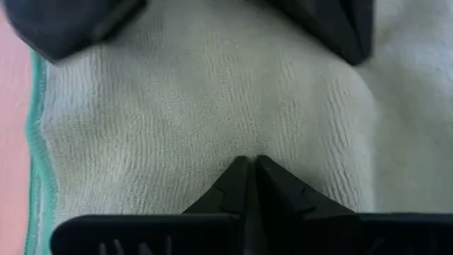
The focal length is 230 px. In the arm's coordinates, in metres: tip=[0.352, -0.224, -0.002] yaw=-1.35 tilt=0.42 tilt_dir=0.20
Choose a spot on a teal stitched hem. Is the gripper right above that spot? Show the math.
Teal stitched hem: at (33, 142)
Going straight down, the gripper lands at: (249, 169)
Gap right in the picture ~ -0.108 m
Gap up in the picture ~ 0.014 m
Picture right, in the arm's axes = (cos(yaw), sin(yaw)) = (cos(-1.35), sin(-1.35)) = (0.219, -0.976)
Picture up, in the arm's axes = (-sin(yaw), cos(yaw)) = (0.976, 0.219)
Move = gap right * picture right + gap up * picture up = -0.108 * (0.219, -0.976) + 0.014 * (0.976, 0.219) = (-0.010, 0.108) m
New position = tip + move = (0.352, -0.224) + (-0.010, 0.108) = (0.342, -0.116) m
Distance to move = sqrt((-0.010)**2 + 0.108**2) = 0.108 m
Lined up (within 0.02 m)? 0.108 >= 0.02, so no
